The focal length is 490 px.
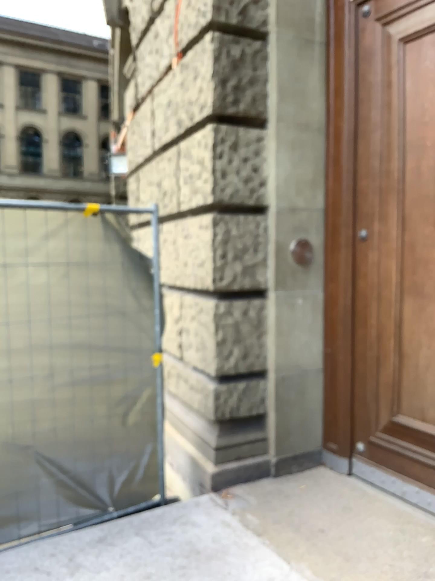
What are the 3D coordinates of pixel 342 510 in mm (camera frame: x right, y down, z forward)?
(655, 1172, 2607)

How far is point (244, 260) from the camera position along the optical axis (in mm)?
2959

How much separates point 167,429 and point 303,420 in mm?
895

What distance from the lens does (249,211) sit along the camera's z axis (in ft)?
9.69

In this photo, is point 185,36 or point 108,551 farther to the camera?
point 185,36

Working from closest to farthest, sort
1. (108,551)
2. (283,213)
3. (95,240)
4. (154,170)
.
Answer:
(108,551)
(95,240)
(283,213)
(154,170)

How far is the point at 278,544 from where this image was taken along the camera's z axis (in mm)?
2338

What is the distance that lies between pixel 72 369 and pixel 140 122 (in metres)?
2.34

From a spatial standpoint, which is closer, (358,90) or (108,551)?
(108,551)

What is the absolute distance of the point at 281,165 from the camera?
3.00 meters

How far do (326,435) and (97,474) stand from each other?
4.76 feet

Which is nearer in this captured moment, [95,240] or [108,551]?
[108,551]

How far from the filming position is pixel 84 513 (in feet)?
9.50

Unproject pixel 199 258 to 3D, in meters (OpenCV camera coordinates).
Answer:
(-0.12, -0.18, 3.03)

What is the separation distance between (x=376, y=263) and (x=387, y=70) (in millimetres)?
1061

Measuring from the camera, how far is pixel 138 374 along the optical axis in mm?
3090

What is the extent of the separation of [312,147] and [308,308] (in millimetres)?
998

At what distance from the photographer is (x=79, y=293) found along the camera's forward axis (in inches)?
113

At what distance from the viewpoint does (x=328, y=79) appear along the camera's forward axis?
3.02m

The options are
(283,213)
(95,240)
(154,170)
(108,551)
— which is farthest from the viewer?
(154,170)

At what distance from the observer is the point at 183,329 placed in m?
3.19

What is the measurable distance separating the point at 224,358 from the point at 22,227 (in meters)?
1.35

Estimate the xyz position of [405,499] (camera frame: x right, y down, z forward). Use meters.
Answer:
(1.02, 1.14, 2.68)
